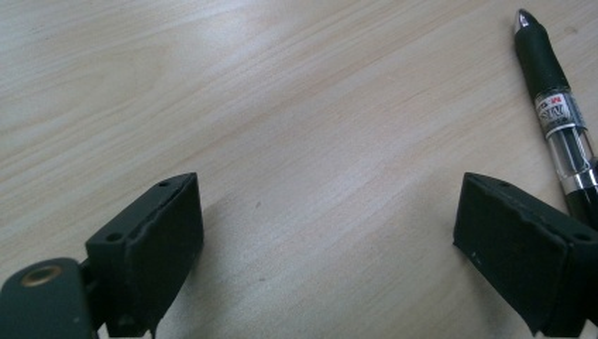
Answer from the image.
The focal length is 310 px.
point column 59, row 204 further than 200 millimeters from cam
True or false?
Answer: False
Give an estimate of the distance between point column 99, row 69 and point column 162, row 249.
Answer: 111 millimeters
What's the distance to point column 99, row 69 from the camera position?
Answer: 138 millimeters
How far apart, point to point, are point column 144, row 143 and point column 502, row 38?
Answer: 172 millimeters
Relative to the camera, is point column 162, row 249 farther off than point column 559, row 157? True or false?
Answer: False
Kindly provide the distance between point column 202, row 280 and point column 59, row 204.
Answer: 60 millimeters
